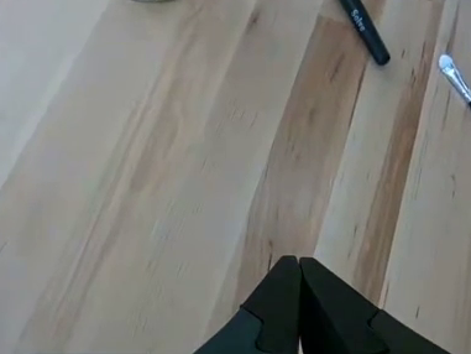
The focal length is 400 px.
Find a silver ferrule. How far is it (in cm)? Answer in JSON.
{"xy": [450, 69], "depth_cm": 28.2}
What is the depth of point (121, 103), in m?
0.24
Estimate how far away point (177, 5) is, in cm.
27.1
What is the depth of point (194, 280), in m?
0.22
